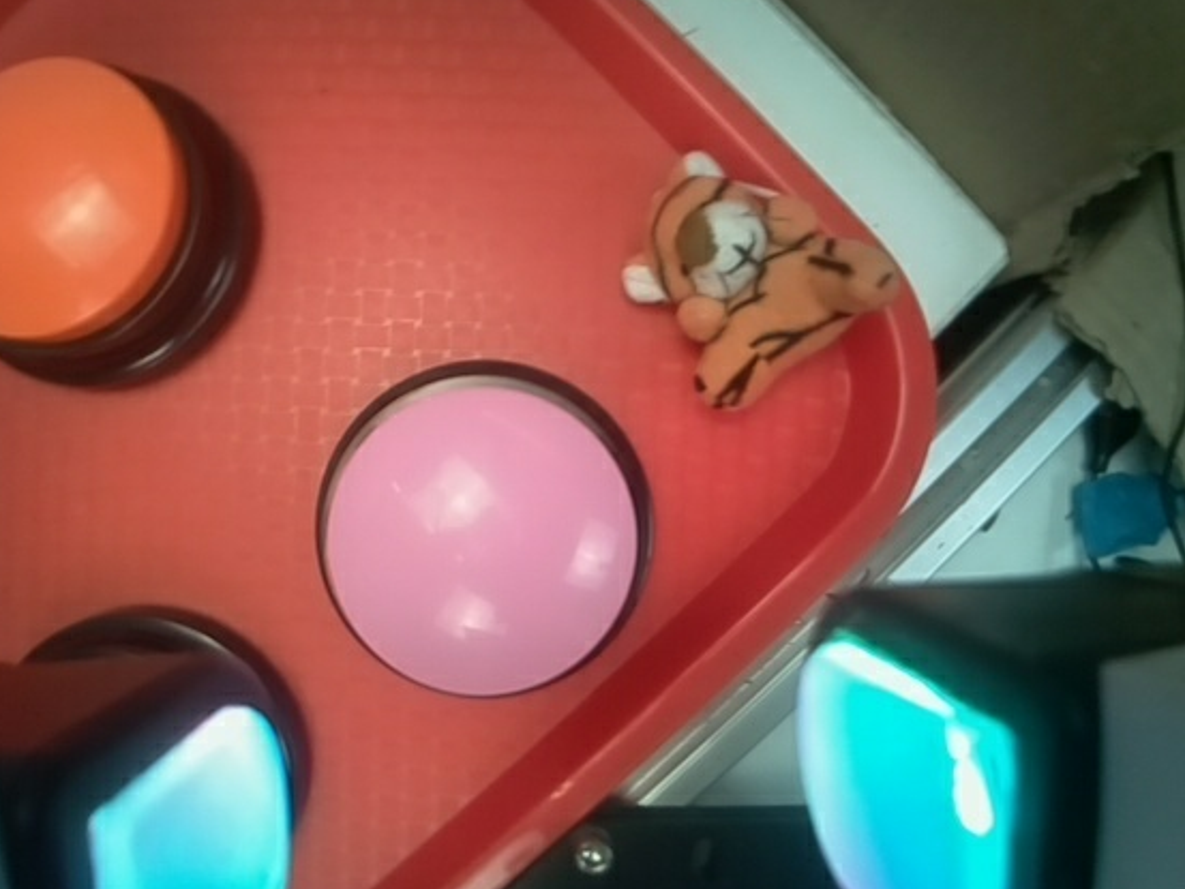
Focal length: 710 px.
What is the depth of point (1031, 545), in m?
0.216
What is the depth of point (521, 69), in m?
0.199
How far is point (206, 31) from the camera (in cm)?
19.5
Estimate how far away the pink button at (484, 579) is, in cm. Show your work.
Actual size: about 7.9 cm
Endpoints: (484, 363), (484, 697)
Size in the image = 697 - 363 = 334 px
Depth = focal length * actual size / size in the image = 710 * 7.9 / 334 = 16.8 cm
